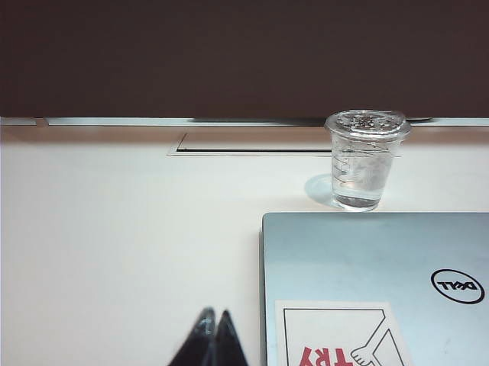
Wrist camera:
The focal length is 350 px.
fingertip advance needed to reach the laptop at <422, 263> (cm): 18.3
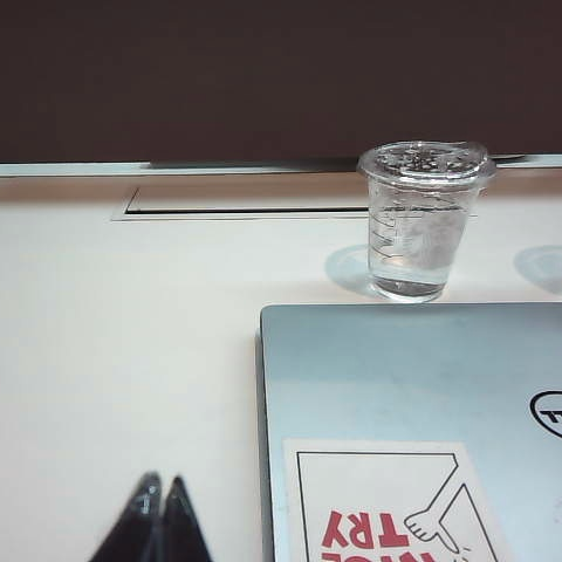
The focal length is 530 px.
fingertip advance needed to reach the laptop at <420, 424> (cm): 15.1
